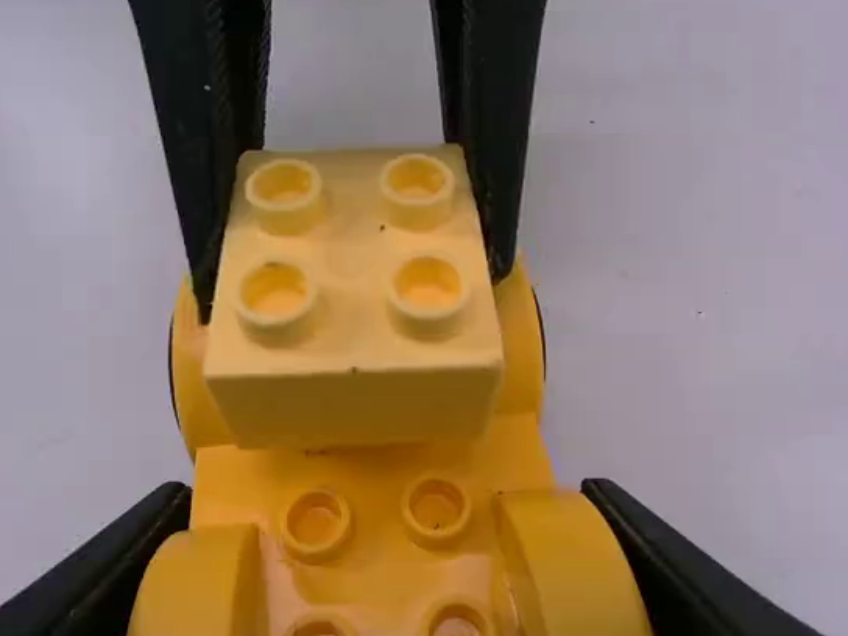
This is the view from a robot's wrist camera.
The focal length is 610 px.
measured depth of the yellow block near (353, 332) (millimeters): 72
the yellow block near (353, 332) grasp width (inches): 1.3
